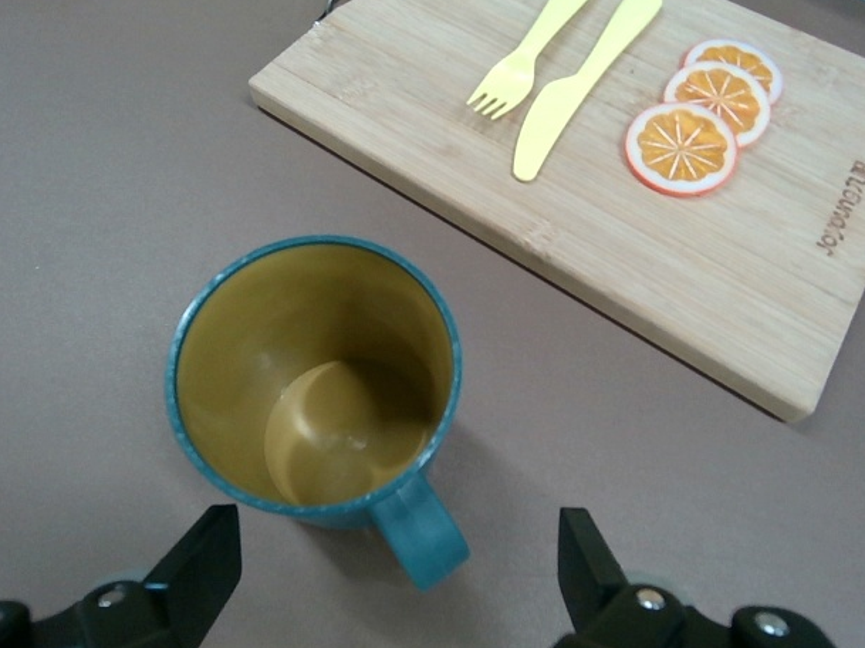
Pushing the cutting board at x=743, y=279 rightward: does that bring it nearer the image centre? no
Suppose a toy car drives from the cutting board at x=743, y=279 straight to the photo's left side. Does it have to cross the middle of the photo? yes
